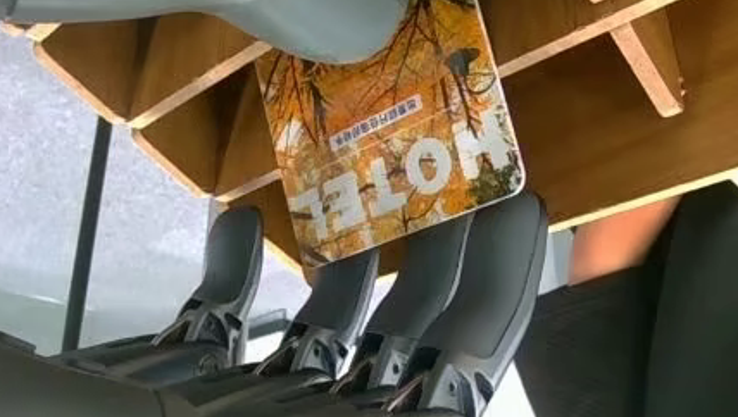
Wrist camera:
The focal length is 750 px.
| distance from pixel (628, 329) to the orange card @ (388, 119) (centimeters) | 60.7 |
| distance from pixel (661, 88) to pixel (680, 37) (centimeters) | 1.8 |
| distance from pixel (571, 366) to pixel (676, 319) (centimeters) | 10.6 |
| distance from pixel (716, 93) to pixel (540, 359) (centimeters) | 62.4 |
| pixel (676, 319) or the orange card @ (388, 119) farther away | pixel (676, 319) |
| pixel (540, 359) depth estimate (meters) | 0.716 |
